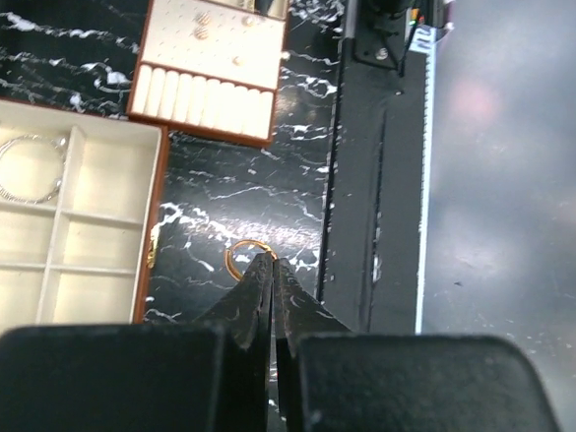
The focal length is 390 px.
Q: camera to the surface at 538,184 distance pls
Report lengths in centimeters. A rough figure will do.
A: 54
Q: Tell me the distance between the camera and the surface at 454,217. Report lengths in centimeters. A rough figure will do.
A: 50
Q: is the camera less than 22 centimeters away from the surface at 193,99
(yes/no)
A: no
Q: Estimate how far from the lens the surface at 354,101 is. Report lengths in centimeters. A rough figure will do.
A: 48
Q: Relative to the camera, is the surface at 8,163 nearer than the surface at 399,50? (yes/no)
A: yes
